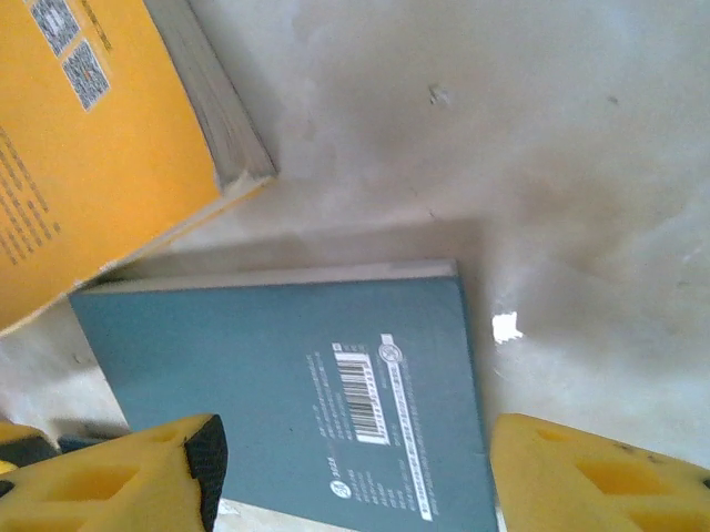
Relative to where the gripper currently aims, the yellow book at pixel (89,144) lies 74 mm to the left and 52 mm up.
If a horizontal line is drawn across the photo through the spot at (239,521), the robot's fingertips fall above it.
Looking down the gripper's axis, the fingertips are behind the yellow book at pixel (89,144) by 55 mm.
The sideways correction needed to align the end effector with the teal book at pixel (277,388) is 24 mm to the left.
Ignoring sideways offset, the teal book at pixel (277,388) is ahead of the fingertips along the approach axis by 37 mm.
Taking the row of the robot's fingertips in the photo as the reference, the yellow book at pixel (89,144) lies above it.
